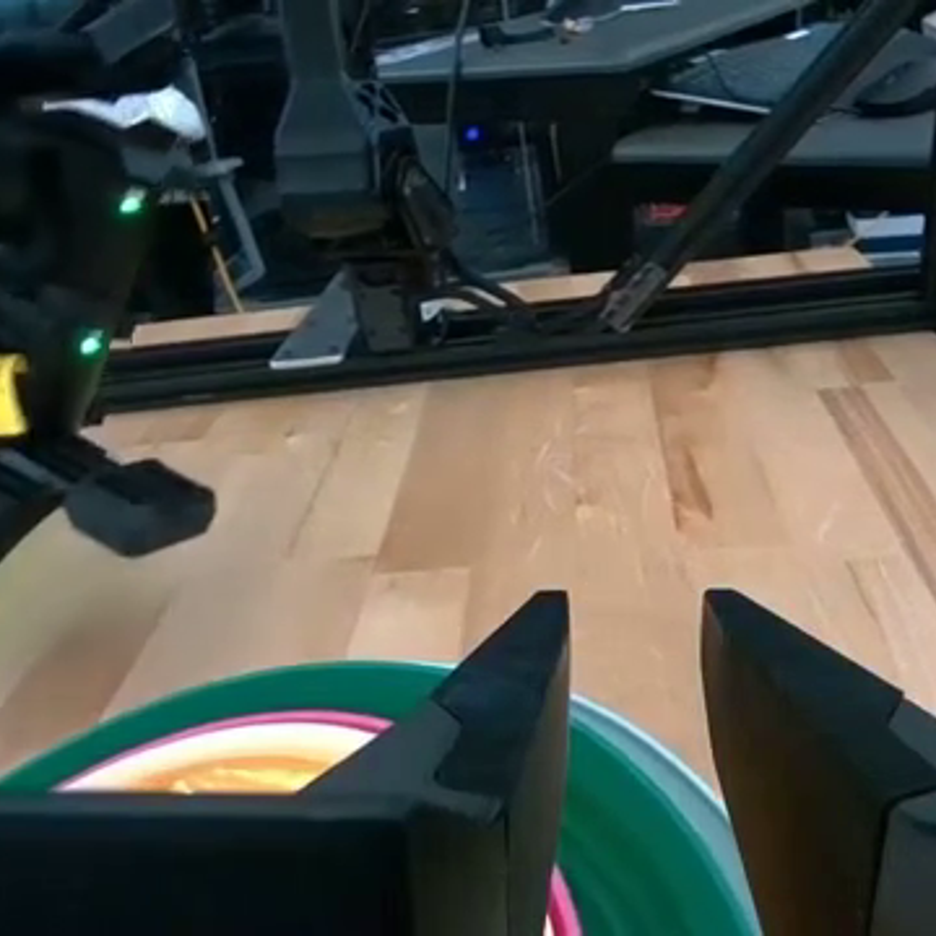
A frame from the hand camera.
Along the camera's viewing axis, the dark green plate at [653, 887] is 213 mm out.
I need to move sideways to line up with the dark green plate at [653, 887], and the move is 15 mm to the right.
